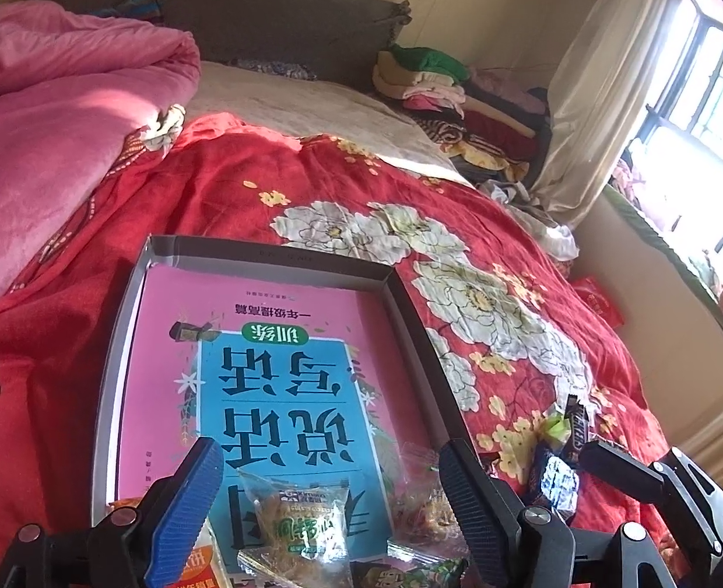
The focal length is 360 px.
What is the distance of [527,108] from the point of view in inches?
65.51

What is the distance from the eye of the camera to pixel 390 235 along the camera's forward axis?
1.447 feet

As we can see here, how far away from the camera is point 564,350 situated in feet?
1.304

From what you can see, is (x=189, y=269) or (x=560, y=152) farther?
(x=560, y=152)

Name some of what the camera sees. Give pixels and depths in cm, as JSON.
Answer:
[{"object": "red floral bedspread", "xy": [487, 311], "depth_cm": 41.0}, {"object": "pink-and-blue book cover", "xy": [278, 369], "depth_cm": 24.3}]

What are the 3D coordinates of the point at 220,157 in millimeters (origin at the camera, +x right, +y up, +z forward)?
(-188, 195, 447)

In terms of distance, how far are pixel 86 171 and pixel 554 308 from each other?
63.7 centimetres

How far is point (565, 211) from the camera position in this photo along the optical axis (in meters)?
1.614

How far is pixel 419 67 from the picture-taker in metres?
1.507

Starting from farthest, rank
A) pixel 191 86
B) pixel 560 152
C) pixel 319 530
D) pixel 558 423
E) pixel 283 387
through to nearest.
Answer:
pixel 560 152 > pixel 191 86 > pixel 558 423 > pixel 283 387 > pixel 319 530

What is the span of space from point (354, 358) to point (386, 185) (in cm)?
39.8

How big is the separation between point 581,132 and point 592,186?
30.7cm

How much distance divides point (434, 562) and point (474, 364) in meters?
0.201

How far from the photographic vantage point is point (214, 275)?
0.917 ft

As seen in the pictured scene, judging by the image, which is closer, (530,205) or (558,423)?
(558,423)

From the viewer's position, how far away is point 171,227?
311 millimetres

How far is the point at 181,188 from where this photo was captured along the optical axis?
1.193ft

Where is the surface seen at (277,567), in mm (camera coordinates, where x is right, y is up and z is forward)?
(-37, -124, 126)
